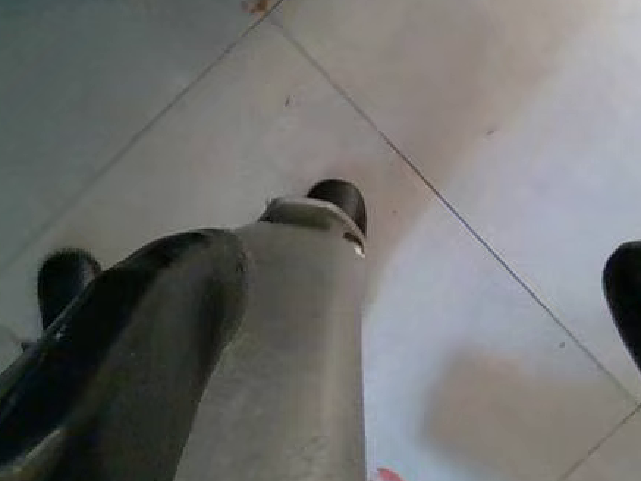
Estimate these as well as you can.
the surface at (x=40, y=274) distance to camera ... 0.668 m
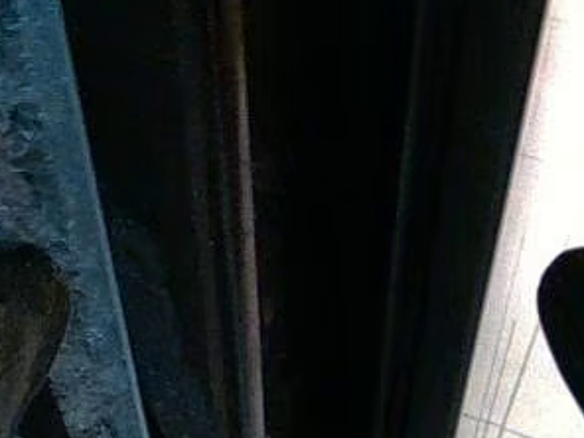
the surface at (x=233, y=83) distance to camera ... 0.098 m
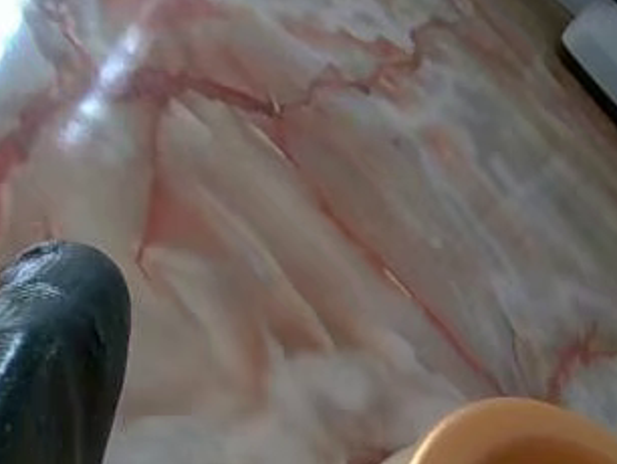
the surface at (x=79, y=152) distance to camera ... 0.232 m
